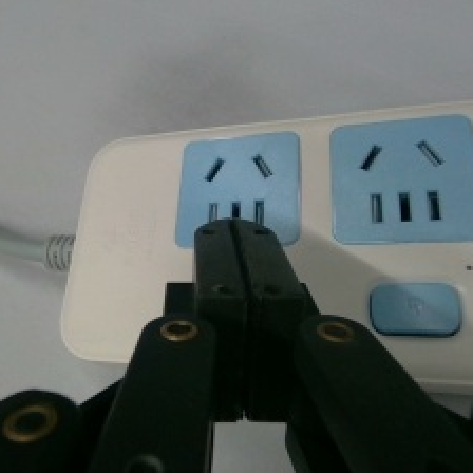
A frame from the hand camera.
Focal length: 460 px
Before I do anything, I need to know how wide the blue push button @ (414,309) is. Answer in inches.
Somewhere near 0.4 inches.
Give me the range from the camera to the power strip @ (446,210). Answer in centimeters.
Roughly 10.7 centimeters from the viewpoint.
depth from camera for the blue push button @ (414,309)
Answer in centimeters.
Around 10.1 centimeters.
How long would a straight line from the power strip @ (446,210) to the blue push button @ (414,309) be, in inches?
1.0 inches or so.
